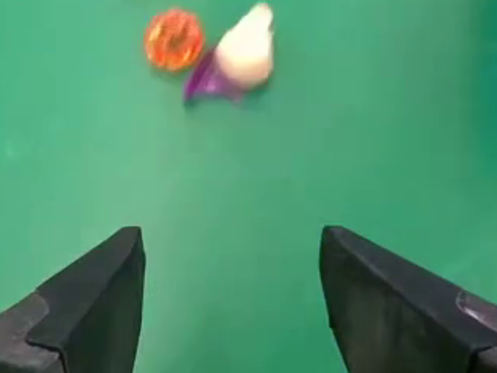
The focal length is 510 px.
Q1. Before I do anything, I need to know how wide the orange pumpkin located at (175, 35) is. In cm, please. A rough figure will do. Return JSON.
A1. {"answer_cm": 2}

